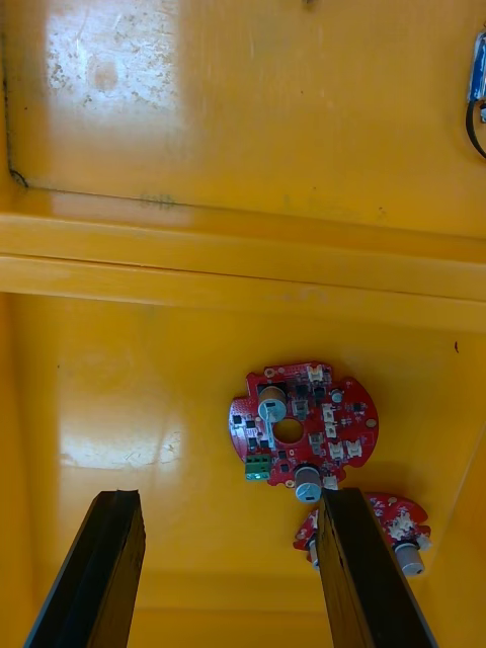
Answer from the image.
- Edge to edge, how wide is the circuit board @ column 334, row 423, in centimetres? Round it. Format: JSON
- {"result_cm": 9}
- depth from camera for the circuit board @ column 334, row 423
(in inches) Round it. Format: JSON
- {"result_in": 9}
